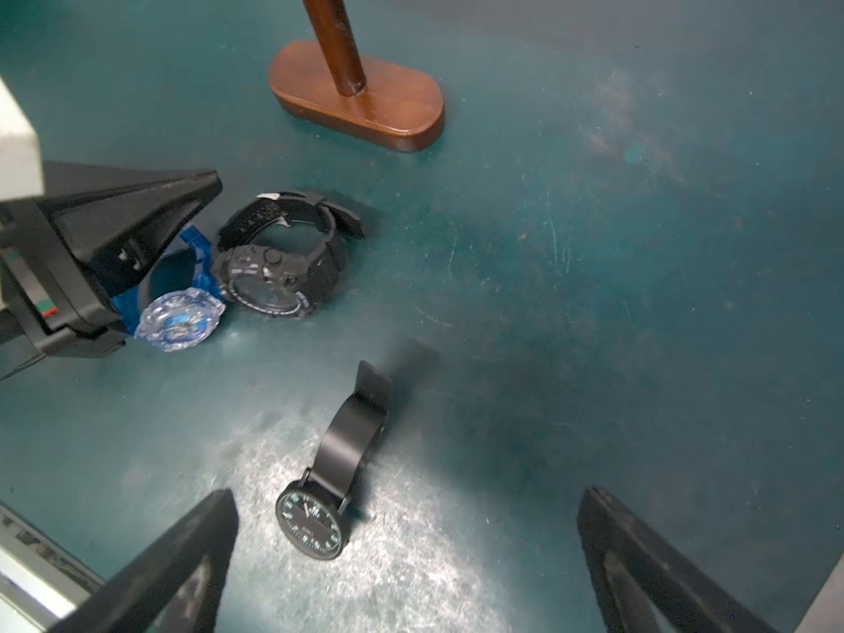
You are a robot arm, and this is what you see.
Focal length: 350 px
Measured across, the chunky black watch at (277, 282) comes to eight centimetres.
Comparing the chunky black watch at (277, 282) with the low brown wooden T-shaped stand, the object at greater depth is the low brown wooden T-shaped stand.
